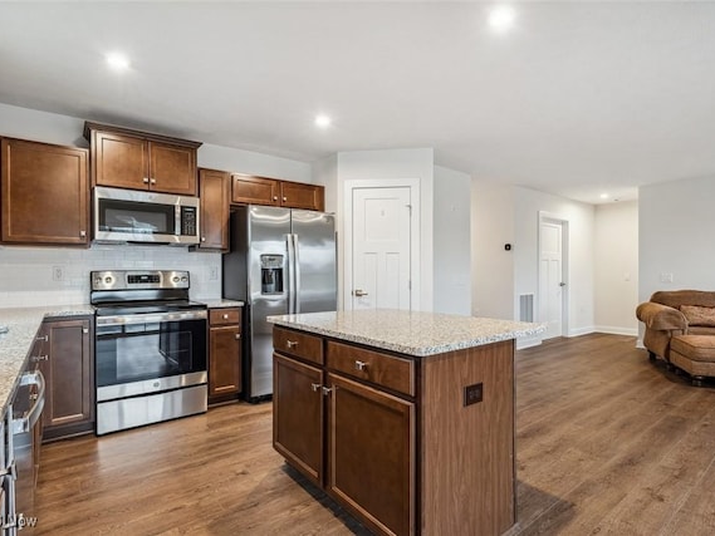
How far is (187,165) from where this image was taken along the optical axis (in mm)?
3659

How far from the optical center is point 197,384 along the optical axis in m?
3.49

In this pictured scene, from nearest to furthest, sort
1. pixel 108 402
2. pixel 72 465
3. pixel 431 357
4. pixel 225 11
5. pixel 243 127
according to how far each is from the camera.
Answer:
pixel 431 357 → pixel 225 11 → pixel 72 465 → pixel 108 402 → pixel 243 127

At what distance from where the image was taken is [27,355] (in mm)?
1585

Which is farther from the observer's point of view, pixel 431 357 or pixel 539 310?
pixel 539 310

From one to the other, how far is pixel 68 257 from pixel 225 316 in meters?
1.31

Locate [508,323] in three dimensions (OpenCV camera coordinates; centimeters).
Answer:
(73, 27, 201)

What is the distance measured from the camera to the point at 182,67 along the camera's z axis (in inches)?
103

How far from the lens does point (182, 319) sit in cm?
339

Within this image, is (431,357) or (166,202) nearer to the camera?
(431,357)

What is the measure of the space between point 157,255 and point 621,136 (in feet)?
14.4

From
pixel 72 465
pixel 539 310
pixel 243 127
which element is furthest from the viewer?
pixel 539 310

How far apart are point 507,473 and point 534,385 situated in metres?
2.69

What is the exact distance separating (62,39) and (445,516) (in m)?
3.01

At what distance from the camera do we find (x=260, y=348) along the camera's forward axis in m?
3.79

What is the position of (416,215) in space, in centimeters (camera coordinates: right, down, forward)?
(60, -54, 426)

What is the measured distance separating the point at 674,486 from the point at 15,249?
466 centimetres

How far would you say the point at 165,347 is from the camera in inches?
132

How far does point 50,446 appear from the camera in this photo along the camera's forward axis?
2898mm

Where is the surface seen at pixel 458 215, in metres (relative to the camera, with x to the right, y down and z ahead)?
(1.26, -0.66, 5.21)

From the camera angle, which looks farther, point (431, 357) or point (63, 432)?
point (63, 432)

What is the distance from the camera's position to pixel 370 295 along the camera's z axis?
4346 millimetres

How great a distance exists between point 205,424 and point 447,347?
2462 millimetres
